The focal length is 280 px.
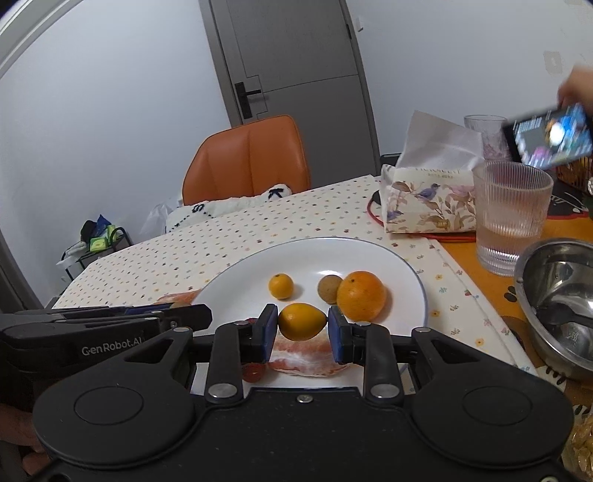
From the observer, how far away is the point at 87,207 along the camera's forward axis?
1607mm

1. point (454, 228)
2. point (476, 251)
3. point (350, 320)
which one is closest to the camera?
point (350, 320)

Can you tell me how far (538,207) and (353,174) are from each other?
170.7 cm

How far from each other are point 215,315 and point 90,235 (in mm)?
1981

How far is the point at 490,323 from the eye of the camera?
0.182 metres

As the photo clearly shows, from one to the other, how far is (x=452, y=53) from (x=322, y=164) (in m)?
1.156

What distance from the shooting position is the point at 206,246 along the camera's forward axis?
1.485ft

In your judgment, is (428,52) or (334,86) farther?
(334,86)

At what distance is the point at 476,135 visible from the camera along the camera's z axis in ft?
0.982

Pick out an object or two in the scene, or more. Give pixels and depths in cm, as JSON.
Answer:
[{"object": "white plate", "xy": [415, 282], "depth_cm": 20.5}, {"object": "peeled pink citrus segment", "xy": [304, 358], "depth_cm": 18.4}, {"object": "small yellow-orange kumquat", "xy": [301, 322], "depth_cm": 13.4}]

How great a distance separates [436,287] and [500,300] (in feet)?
0.220

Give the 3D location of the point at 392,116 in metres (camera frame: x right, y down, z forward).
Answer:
(0.483, -0.709, 1.364)

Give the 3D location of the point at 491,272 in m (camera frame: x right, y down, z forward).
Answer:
(0.193, 0.028, 0.239)

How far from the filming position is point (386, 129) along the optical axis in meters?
1.515

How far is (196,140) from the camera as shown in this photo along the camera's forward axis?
157.1cm

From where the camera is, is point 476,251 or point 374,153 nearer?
point 476,251

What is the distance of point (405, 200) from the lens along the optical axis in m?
0.296

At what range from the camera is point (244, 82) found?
4.735 ft
